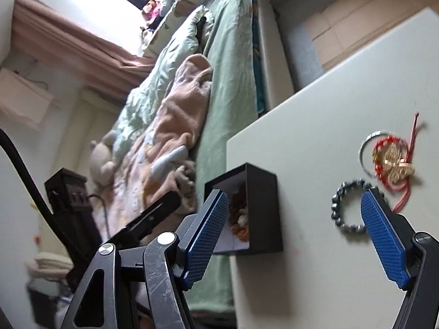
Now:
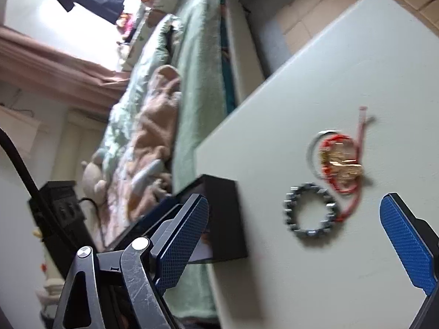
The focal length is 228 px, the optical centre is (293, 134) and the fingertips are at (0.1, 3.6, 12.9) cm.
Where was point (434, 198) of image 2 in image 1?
out of view
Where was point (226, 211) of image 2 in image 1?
[265, 203]
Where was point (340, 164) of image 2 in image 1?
[392, 163]
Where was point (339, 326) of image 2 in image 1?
[375, 321]
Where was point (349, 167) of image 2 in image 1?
[401, 166]
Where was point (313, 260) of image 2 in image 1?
[357, 256]
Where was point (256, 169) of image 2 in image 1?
[299, 163]
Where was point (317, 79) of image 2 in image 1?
[370, 84]
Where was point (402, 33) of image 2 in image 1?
out of view
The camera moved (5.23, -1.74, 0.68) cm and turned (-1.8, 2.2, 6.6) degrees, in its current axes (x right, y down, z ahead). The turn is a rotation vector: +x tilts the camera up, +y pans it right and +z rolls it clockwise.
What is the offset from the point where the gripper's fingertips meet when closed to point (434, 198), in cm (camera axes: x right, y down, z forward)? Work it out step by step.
Same point in image 1: out of view, so can't triangulate
Depth by eye ≈ 15.4 cm
Right of the camera ≈ 11.5 cm
Down from the camera ≈ 5.2 cm
Offset = (right, down, depth) − fingertips = (11.5, 5.2, 15.4) − (0.1, 3.6, 12.9) = (11.4, 1.6, 2.5) cm
Between the fingers? no
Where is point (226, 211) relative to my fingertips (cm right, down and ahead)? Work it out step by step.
Same point in image 1: (265, 203)
Lens distortion: too large to triangulate
Depth by eye ≈ 28.3 cm
Right of the camera ≈ -8.9 cm
Down from the camera ≈ 10.3 cm
Offset = (right, down, depth) − fingertips = (-8.9, 10.3, 28.3) − (0.1, 3.6, 12.9) = (-9.0, 6.7, 15.4) cm
Between the fingers? no
